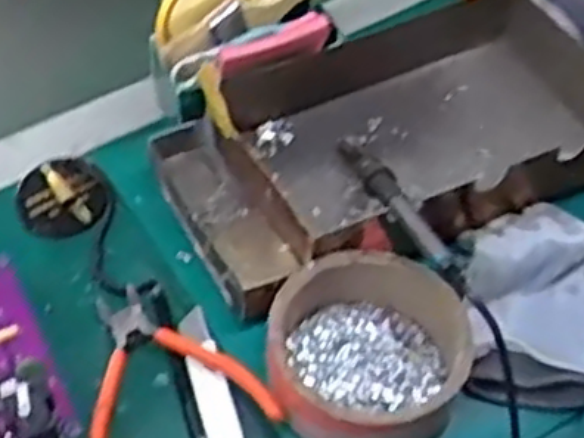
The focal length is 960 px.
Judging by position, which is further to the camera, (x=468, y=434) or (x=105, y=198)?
(x=105, y=198)

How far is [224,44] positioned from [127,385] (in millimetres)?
258

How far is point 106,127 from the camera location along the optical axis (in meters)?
0.764

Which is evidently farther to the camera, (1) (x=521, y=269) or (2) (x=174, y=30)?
(2) (x=174, y=30)

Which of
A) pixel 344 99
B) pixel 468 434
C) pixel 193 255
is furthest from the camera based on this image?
pixel 344 99

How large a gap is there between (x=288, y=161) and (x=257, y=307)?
0.140 metres

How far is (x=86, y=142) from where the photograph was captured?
758mm

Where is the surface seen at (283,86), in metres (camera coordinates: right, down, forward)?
(-0.007, -0.104, 0.755)

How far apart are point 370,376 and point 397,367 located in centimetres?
2.2

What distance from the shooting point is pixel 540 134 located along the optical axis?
30.83 inches

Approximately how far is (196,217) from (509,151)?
0.263m

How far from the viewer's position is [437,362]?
643mm

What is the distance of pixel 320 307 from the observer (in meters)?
0.662

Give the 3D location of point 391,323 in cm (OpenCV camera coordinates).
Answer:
(6.7, 7.1, 65.5)

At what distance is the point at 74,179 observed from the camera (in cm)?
70.9

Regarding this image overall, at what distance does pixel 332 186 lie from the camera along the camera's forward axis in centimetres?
71.7

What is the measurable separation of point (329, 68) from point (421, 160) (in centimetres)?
10.1

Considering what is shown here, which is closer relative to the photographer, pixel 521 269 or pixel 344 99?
pixel 521 269

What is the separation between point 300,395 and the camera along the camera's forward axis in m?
0.573

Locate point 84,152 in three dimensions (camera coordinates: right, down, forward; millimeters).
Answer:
(-164, -53, 754)

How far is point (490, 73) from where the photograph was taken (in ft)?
2.606

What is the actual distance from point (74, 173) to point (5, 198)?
0.183ft

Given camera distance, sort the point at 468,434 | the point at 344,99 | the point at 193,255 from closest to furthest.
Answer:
the point at 468,434 → the point at 193,255 → the point at 344,99
